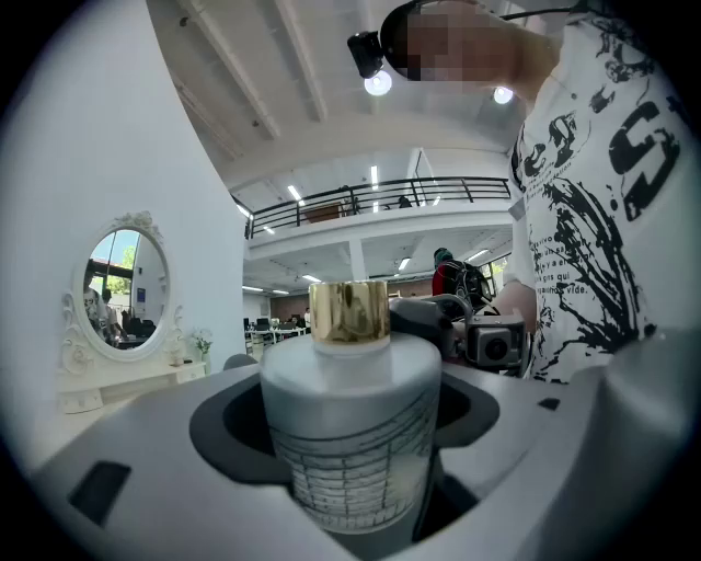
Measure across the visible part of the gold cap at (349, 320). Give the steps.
True span ≈ 2.7 cm
Endpoints: (348, 281), (351, 344)
Apparent span = √((351 − 348)² + (344 − 281)²) = 63 px
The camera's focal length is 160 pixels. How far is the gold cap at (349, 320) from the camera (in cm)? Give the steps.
Distance from the camera = focal length × true span / apparent span = 160 × 2.7 / 63 = 6.9 cm
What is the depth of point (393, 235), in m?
3.13
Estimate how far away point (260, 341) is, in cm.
544.3
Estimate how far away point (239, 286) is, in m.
1.29
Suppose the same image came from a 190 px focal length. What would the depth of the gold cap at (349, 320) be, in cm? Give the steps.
Distance from the camera = focal length × true span / apparent span = 190 × 2.7 / 63 = 8.1 cm
